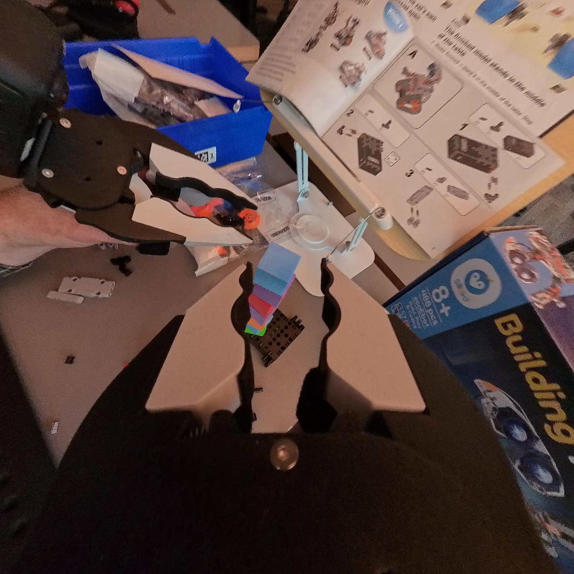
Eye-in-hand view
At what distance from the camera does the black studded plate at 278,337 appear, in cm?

33.2

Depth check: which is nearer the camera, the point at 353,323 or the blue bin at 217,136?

point at 353,323

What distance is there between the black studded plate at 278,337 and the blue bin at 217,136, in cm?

34.5

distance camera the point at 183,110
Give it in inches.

14.8

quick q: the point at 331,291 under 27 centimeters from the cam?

yes

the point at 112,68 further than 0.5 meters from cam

no

